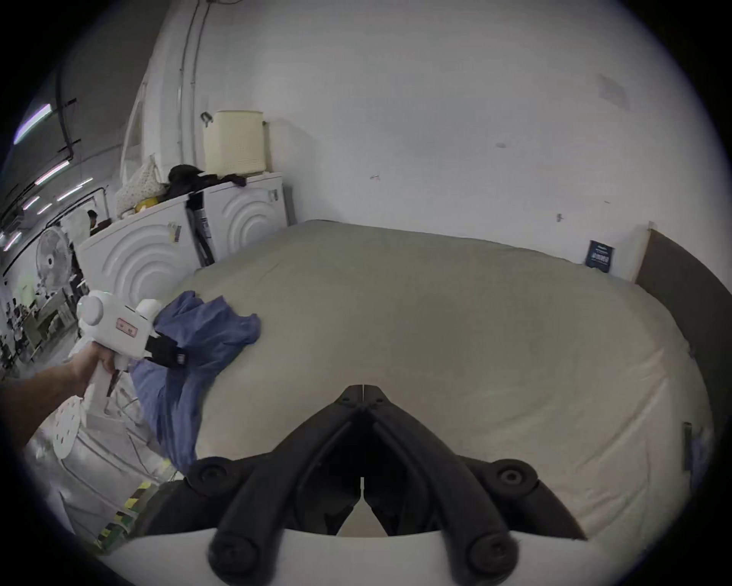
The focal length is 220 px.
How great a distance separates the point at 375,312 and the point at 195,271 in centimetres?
78.7

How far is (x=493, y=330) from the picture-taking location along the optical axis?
38.7 cm

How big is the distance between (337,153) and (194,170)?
0.842 meters

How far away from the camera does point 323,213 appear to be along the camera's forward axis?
4.265ft

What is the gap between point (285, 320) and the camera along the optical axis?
44.3 cm

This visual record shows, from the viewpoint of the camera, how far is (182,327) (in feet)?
1.312

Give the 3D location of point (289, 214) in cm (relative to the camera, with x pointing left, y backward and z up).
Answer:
(54.2, -141.8, 56.4)

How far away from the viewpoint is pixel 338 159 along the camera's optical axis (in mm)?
1081

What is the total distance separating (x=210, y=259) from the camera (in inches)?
36.28

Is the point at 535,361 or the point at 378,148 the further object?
the point at 378,148

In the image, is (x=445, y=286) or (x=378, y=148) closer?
(x=445, y=286)

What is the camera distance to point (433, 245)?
0.813 meters

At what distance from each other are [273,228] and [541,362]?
1.485 metres

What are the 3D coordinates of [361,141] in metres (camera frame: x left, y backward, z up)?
(0.022, -0.976, 0.812)

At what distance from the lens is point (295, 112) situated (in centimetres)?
100.7

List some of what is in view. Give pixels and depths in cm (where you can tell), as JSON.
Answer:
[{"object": "shirt", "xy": [211, 333], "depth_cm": 40.2}, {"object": "brown panel", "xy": [681, 284]}, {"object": "cream basket", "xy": [233, 142], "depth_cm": 99.3}]

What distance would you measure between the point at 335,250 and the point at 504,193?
82.8 centimetres

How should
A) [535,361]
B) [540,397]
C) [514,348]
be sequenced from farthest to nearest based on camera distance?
[514,348], [535,361], [540,397]
